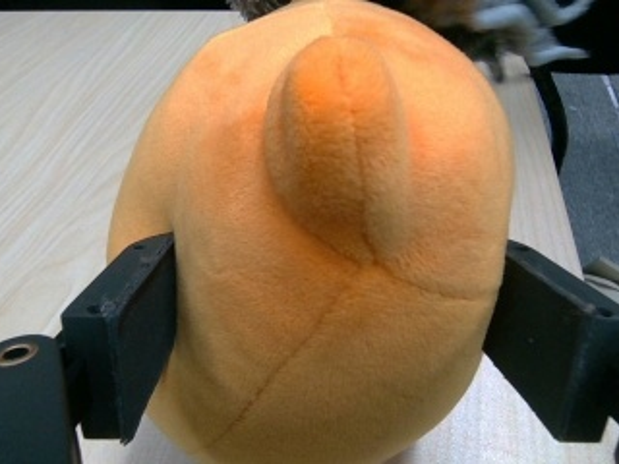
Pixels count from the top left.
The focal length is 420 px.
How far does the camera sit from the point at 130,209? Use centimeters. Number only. 9.4
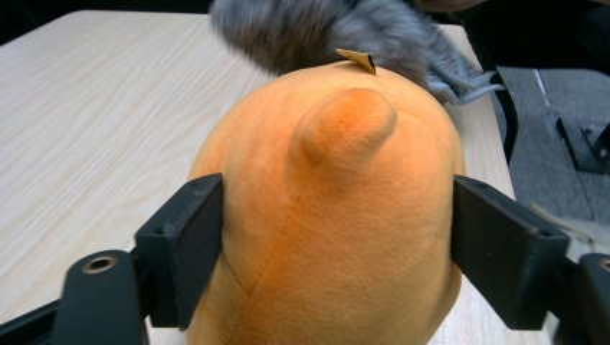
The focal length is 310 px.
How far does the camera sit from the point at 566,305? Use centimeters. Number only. 6.2
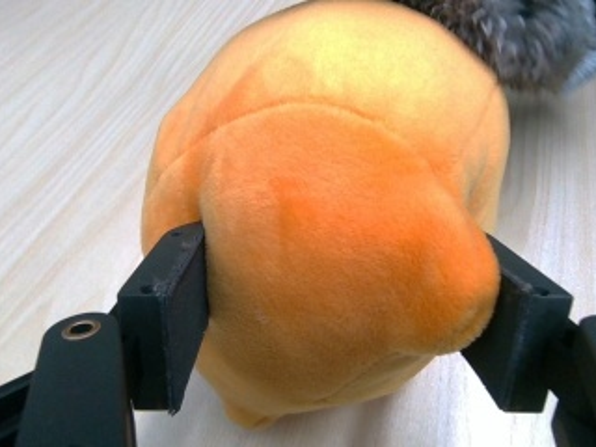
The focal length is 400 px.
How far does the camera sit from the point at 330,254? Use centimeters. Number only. 6.8
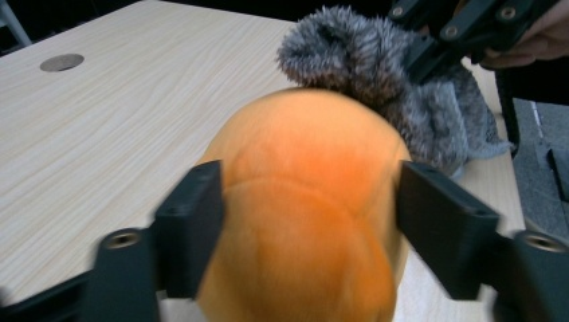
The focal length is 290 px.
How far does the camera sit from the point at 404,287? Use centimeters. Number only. 17.4
